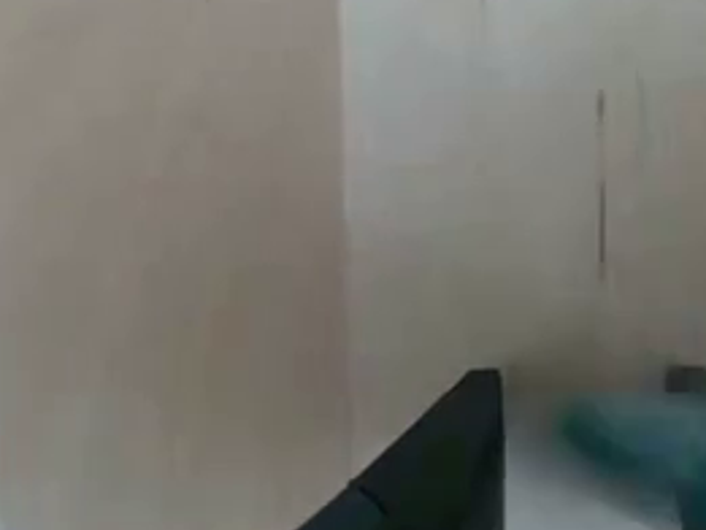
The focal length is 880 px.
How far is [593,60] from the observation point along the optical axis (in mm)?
99

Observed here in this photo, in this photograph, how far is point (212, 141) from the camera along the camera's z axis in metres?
0.110

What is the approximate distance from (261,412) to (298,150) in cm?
3.4

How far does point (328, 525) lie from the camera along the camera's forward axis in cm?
6.9

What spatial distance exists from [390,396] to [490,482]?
30mm

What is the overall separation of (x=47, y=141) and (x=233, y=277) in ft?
0.091

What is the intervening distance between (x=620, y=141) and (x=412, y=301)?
0.104ft

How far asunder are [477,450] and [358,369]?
34 millimetres

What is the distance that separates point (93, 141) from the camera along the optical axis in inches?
4.47

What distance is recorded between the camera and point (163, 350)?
11.6cm

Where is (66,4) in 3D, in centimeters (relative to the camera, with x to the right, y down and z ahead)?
(-3.3, -3.1, 11.1)

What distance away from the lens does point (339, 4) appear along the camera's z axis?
0.343ft

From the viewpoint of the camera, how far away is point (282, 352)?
4.45 inches

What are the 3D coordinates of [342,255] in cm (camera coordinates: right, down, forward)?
(-0.1, -0.1, 10.9)

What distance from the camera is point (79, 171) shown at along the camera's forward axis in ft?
0.375

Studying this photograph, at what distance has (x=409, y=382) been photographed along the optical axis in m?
0.110

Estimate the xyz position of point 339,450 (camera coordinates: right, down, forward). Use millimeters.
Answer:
(-1, 24, 113)
